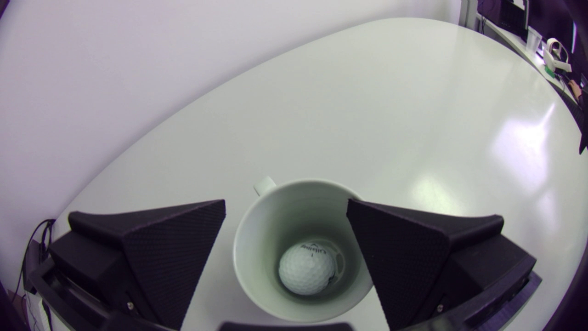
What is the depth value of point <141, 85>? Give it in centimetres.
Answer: 33.0 centimetres.
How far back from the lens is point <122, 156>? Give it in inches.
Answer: 14.1 inches.
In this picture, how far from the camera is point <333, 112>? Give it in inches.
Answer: 11.7 inches.
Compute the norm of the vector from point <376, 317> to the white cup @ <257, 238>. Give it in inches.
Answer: 5.5 inches.
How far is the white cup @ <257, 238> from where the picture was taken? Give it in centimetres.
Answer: 12.9 centimetres.
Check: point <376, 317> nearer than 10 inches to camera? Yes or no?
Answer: Yes.
